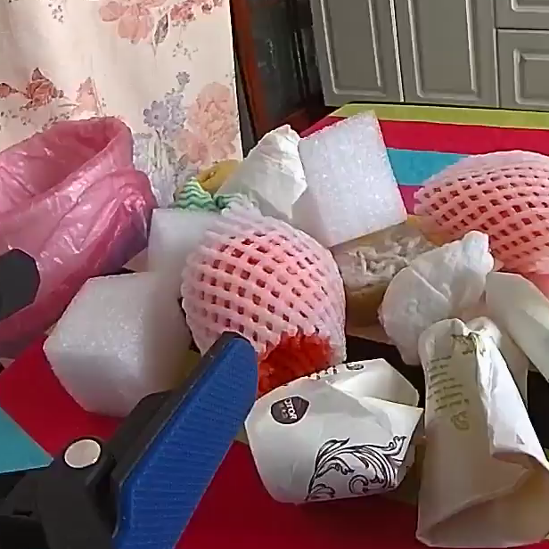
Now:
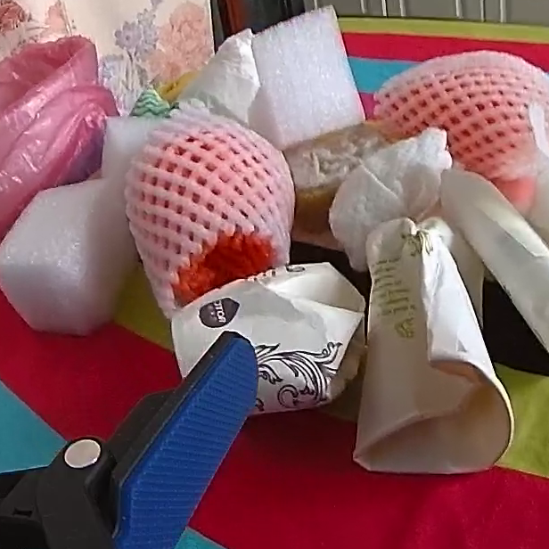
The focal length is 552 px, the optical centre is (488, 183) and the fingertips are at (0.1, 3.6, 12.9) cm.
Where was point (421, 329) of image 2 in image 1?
[478, 423]
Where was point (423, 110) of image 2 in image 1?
[462, 211]
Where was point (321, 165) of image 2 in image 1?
[368, 263]
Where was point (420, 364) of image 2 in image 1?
[480, 454]
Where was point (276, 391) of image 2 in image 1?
[348, 481]
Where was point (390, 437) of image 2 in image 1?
[451, 518]
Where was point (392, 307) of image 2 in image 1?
[448, 402]
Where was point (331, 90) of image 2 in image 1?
[375, 193]
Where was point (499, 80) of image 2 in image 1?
[533, 181]
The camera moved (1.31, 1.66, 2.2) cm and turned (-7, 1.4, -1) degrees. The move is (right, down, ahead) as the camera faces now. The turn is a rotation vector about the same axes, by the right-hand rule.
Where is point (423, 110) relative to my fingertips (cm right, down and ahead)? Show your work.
Same point in image 1: (462, 211)
Lens distortion: small
With the camera's turn undone = (462, 211) rotated by (7, -1.4, 1) degrees = (449, 143)
Shift in y = 143 - 110 = 33 px
Pixels from centre = 143 - 183 = -40 px
Depth = (focal length * move down - pixels from centre * move ahead) / shift = (552 * 1.66 - (-40) * 2.2) / 33 = (916.32 - (-88)) / 33 = 1004.32 / 33 = 30.4 cm
Right of the camera = (x - centre x) * depth / focal length = (423 - 488) * 30.4 / 552 = -3.6 cm
Down from the camera = (y - centre y) * depth / focal length = (110 - 183) * 30.4 / 552 = -4.0 cm
Offset = (right, down, depth) - fingertips = (-3.6, -4.0, 30.4) - (0.1, 3.6, 12.9) = (-3.7, -7.6, 17.5) cm
Between the fingers? no
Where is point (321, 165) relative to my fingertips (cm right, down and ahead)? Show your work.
Same point in image 1: (368, 263)
Lens distortion: too large to triangulate
Depth by eye: about 28.7 cm
Right of the camera: about -9.0 cm
Down from the camera: about -1.0 cm
Offset = (right, down, depth) - fingertips = (-9.0, -1.0, 28.7) - (0.1, 3.6, 12.9) = (-9.1, -4.6, 15.8) cm
Between the fingers? no
